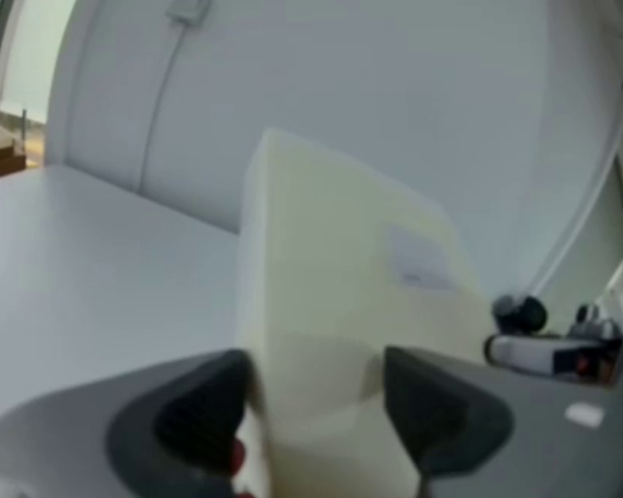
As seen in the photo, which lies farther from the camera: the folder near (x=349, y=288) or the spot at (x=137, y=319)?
spot at (x=137, y=319)
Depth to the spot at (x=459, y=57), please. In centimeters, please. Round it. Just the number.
48
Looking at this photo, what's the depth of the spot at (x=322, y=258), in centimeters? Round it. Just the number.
11
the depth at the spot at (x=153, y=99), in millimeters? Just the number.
455
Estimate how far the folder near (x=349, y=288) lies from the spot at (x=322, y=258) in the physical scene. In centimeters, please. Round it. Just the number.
2
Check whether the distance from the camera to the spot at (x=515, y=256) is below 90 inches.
yep
